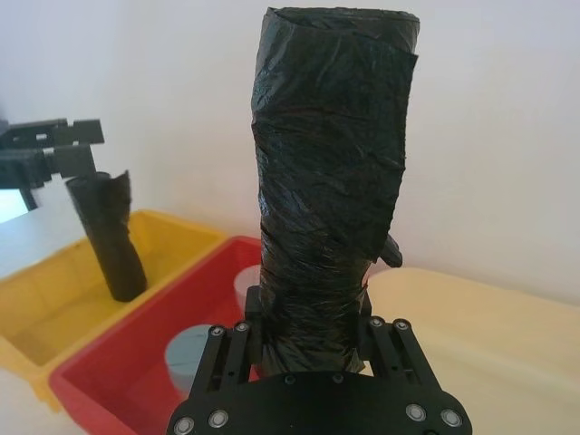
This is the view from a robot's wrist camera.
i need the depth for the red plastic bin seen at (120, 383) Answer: approximately 327 millimeters
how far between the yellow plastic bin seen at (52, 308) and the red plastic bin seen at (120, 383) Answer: approximately 181 millimeters
